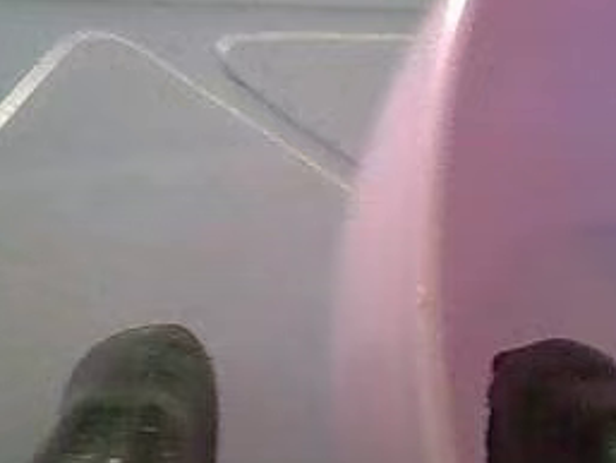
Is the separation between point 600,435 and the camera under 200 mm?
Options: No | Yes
Yes
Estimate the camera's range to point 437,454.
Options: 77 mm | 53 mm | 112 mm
77 mm
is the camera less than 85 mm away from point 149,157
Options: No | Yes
No
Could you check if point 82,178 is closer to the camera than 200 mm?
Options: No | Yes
Yes
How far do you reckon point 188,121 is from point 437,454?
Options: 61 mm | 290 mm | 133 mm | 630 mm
61 mm
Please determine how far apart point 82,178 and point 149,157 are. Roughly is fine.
10 mm
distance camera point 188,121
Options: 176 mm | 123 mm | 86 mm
123 mm
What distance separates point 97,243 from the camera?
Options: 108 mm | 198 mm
108 mm
